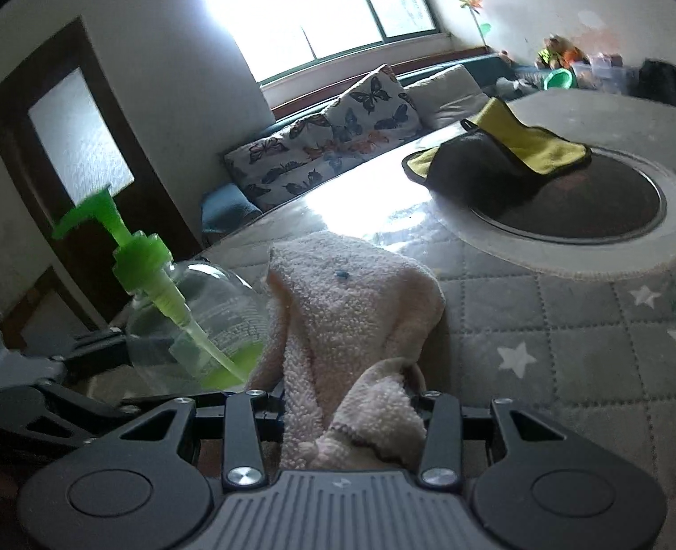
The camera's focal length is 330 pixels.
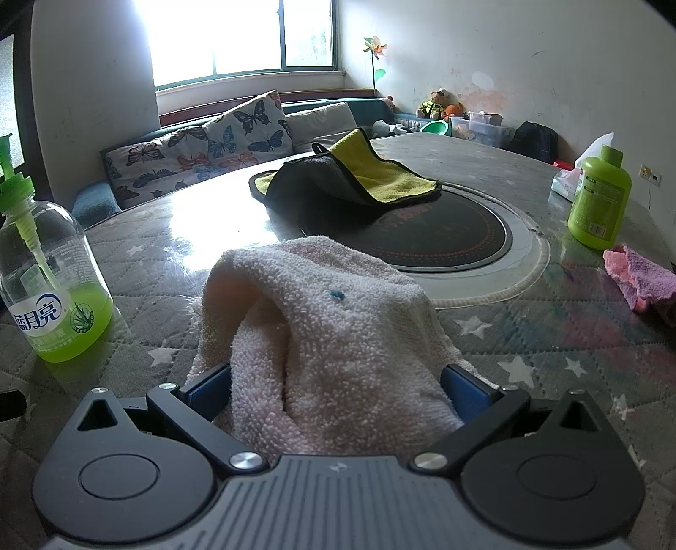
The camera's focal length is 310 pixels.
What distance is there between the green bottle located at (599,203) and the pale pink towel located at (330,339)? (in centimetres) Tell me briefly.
It's about 34.8 cm.
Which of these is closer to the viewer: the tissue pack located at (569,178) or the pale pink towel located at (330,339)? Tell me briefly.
The pale pink towel.
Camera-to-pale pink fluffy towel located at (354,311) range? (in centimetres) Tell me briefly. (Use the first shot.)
I'd estimate 12.4 cm.
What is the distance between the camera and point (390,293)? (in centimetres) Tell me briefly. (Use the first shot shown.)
It's roughly 13.6 cm from the lens.
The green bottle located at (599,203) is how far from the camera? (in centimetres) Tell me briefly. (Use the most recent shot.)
Roughly 25.1 cm from the viewpoint.
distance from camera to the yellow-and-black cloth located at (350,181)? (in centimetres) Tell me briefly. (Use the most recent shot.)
It's 34.4 cm away.
